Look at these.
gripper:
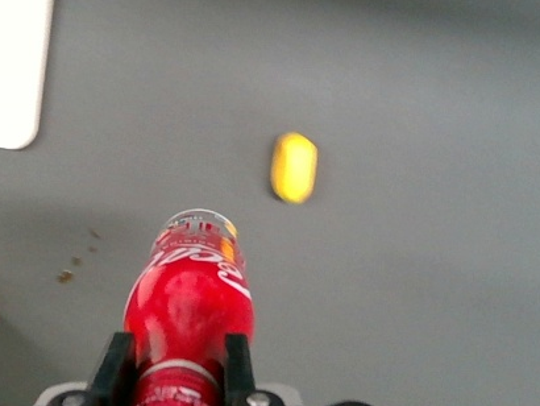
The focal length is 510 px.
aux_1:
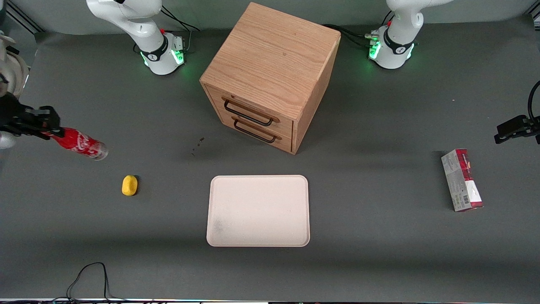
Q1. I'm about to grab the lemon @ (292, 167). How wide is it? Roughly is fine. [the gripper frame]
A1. roughly 6 centimetres

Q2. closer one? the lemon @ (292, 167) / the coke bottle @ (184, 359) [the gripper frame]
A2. the coke bottle

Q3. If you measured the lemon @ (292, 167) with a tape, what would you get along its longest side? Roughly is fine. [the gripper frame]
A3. roughly 8 centimetres

